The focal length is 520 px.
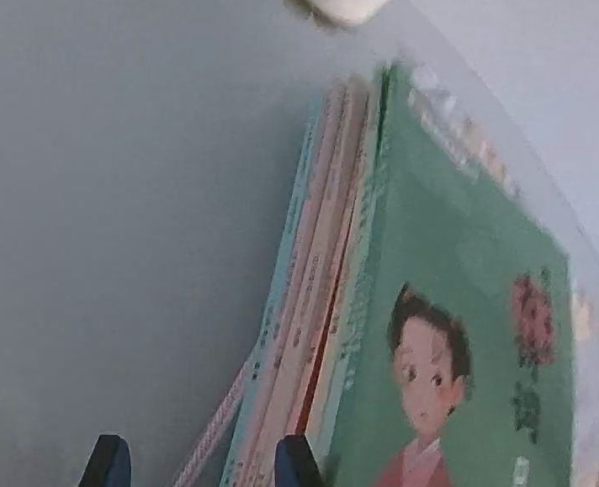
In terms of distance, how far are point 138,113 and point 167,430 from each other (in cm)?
12.1

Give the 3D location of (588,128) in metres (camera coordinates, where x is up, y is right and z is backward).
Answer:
(0.112, 0.267, -0.415)

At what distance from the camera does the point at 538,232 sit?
0.268 meters

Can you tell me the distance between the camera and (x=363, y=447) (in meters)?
0.130

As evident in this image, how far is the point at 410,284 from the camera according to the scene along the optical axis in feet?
0.551

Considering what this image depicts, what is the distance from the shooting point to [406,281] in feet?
0.545

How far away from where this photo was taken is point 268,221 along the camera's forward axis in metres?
0.213

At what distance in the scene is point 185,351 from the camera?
167 millimetres

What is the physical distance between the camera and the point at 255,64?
0.825ft

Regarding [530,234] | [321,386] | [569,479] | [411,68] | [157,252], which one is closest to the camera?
[321,386]

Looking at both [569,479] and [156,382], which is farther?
[569,479]

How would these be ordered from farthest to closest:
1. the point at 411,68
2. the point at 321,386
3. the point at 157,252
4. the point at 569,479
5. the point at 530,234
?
the point at 411,68 → the point at 530,234 → the point at 569,479 → the point at 157,252 → the point at 321,386

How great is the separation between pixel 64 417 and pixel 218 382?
55mm

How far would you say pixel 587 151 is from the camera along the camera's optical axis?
0.430 metres

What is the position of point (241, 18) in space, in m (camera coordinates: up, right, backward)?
(0.123, -0.026, -0.262)

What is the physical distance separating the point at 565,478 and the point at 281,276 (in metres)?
0.169

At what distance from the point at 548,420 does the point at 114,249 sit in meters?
0.200

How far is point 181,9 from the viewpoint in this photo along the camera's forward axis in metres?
0.236

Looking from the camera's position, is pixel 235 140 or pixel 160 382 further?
pixel 235 140

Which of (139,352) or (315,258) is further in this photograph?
(315,258)

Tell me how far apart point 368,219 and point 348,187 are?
0.028 m

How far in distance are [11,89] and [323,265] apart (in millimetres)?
130

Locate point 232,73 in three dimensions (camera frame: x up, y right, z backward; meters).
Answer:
(0.082, -0.029, -0.237)
